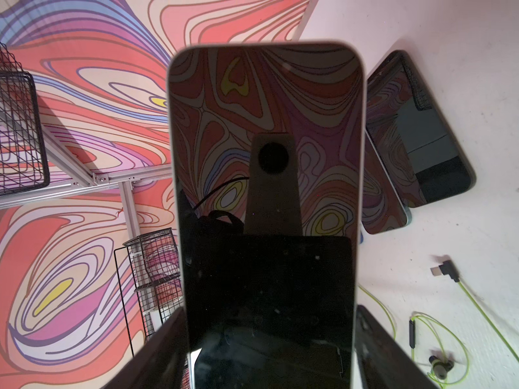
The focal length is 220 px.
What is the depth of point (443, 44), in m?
0.197
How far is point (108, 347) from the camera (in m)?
0.574
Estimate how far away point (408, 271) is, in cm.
27.6
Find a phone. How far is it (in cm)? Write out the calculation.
Pixel: (267, 106)
Edge pixels: (178, 216), (359, 215)
Size in the image = sqrt((359 - 178)^2 + (216 - 215)^2) = 181 px
Actual size: about 7.1 cm
Depth = focal length * actual size / size in the image = 220 * 7.1 / 181 = 8.6 cm
